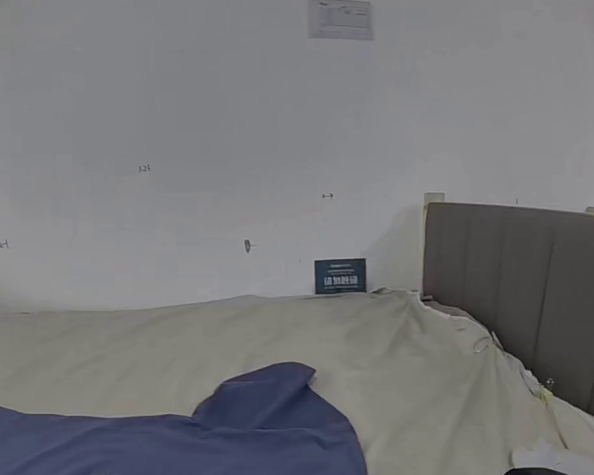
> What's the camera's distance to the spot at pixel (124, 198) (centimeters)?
118.8 centimeters
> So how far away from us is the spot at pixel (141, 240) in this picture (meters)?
1.203 meters
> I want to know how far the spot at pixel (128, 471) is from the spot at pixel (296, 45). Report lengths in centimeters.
125.4 centimeters
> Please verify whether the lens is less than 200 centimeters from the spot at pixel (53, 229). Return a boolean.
true
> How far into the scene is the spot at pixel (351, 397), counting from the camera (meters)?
0.539 meters
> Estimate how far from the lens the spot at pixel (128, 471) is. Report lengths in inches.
14.7 inches
